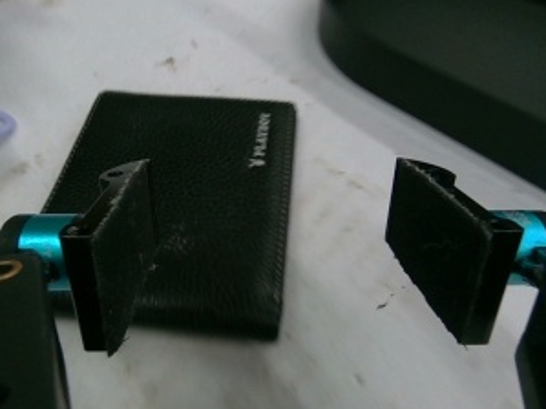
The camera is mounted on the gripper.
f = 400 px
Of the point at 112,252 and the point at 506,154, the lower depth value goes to the point at 112,252.
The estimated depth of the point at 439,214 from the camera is 9.4 cm.
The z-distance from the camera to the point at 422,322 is 14.1 cm.
